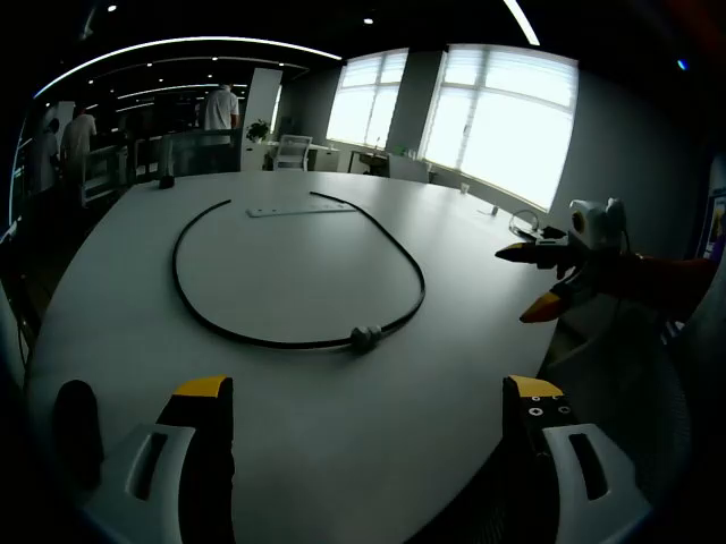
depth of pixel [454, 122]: 248.3 cm
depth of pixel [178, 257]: 29.9 cm
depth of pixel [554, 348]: 153.0 cm
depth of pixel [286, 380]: 19.3 cm
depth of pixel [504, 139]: 202.3 cm
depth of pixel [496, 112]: 199.5 cm
